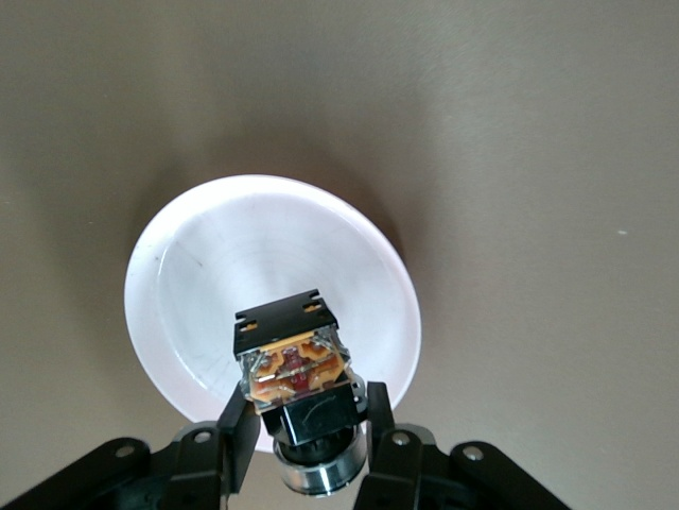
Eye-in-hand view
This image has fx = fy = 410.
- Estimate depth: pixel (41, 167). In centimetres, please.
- 25 cm
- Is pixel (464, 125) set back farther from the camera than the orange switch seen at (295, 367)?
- Yes
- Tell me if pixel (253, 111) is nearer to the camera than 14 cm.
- No
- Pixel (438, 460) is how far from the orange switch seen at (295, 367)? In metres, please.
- 0.05 m
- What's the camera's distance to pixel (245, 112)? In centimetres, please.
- 23 cm
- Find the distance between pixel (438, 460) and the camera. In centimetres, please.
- 11 cm
